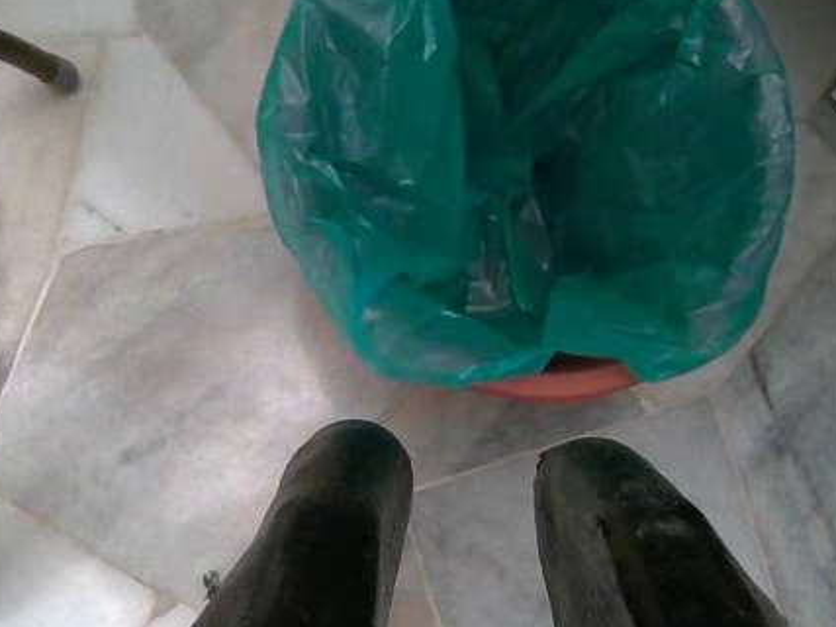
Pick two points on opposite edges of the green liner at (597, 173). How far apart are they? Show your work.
True size ≈ 27.4 cm
Edges: (261, 173), (793, 173)
Size in the image = 793 − 261 = 532 px
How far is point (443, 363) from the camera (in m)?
0.385
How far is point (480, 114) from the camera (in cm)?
53.1
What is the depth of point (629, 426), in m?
0.673
